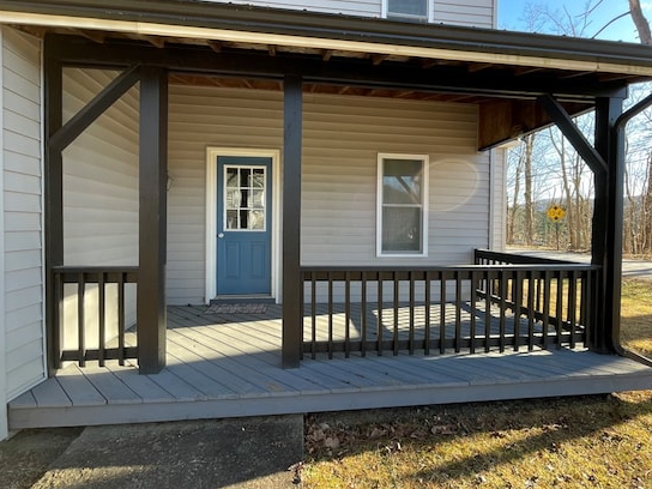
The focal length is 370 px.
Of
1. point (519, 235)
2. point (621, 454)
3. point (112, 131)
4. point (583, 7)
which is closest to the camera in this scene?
point (621, 454)

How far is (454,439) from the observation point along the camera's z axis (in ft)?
7.98

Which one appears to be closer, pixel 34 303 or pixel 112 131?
pixel 34 303

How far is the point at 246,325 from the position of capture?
4.03 m

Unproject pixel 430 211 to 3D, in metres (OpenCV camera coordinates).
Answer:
(1.50, -0.47, 5.22)

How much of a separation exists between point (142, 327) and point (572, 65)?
377 centimetres

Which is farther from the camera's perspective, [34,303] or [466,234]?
[466,234]

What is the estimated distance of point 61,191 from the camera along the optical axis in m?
2.72

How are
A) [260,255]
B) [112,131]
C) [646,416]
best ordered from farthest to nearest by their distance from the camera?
1. [260,255]
2. [112,131]
3. [646,416]

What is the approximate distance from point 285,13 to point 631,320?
18.9 ft

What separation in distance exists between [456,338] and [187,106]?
13.7 ft

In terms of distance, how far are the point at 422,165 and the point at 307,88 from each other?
192 centimetres

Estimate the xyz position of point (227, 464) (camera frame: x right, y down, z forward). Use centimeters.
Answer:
(-56, 124, 214)

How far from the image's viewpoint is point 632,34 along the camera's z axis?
438 inches

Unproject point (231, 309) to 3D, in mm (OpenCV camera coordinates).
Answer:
(-1163, 807, 4631)

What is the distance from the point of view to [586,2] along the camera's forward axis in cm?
1131

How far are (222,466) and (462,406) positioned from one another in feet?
5.81

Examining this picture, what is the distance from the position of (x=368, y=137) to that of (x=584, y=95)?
8.32ft

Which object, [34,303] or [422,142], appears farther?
[422,142]

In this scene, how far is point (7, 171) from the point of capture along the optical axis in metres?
2.30

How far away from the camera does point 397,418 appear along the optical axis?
2671 mm

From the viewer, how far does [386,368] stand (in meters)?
2.92

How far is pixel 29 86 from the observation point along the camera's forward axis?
96.8 inches
